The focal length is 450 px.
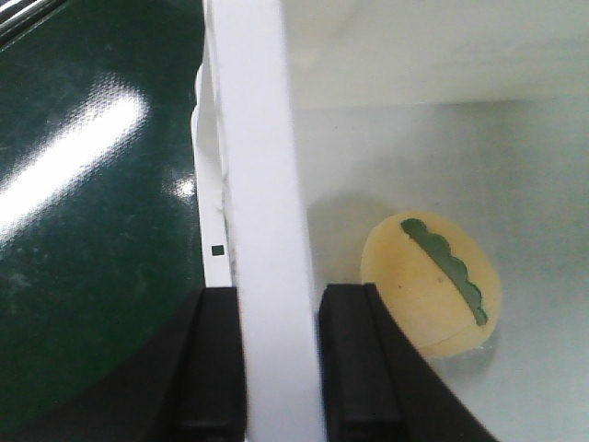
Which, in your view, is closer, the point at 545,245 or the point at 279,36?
the point at 279,36

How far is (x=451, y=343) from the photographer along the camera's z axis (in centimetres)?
25.8

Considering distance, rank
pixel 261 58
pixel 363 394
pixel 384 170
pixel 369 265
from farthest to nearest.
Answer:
pixel 384 170, pixel 369 265, pixel 261 58, pixel 363 394

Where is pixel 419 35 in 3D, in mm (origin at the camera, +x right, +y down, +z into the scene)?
(61, -74, 206)

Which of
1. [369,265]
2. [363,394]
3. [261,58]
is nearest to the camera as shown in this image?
[363,394]

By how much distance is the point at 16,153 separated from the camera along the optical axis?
1.254ft

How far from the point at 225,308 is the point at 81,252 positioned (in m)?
0.309

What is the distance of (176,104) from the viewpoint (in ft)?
1.369

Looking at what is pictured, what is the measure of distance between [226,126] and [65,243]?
0.320 metres

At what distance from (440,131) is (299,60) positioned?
17.2 centimetres

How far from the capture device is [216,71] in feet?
0.315

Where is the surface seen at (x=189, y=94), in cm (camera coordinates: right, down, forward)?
(-8.7, -9.8, 42.1)

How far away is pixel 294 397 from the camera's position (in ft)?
0.272

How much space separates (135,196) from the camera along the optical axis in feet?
1.269

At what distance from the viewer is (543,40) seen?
0.797ft

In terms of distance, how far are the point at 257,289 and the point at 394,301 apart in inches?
7.22

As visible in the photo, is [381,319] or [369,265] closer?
[381,319]

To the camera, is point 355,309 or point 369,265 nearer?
point 355,309

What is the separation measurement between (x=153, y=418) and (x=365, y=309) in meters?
0.046

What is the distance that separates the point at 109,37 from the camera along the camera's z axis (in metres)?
0.428

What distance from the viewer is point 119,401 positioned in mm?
67

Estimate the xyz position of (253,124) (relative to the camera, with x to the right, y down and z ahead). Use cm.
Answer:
(-0.6, -1.6, 9.5)

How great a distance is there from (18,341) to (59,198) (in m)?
0.112
